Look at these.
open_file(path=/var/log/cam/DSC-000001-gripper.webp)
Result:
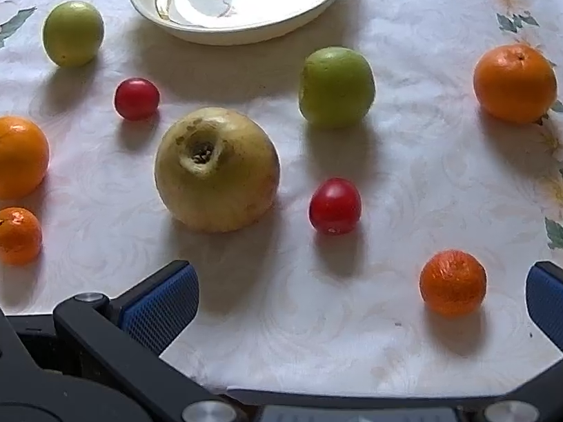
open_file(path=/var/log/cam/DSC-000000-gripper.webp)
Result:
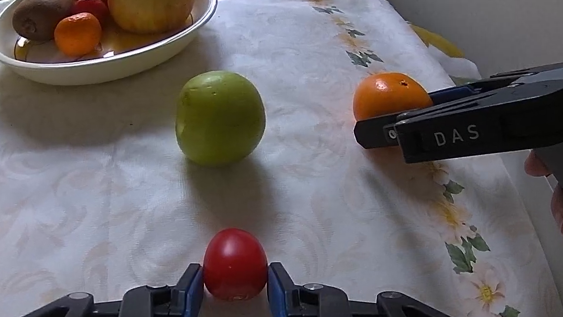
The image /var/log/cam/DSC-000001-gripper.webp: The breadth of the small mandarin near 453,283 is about 4 cm.
